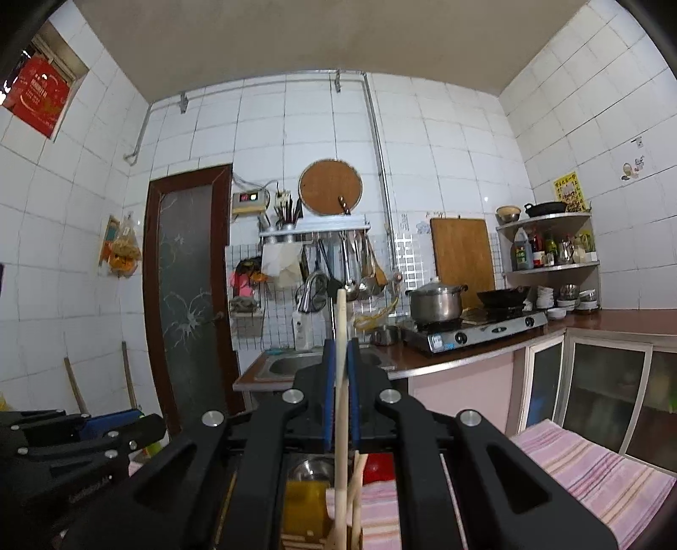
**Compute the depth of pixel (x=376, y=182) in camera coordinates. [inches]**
~59.5 in

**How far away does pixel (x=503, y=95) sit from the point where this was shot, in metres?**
~1.640 m

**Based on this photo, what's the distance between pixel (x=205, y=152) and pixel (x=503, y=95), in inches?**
~102.8 in

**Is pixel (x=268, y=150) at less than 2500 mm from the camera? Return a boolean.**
true

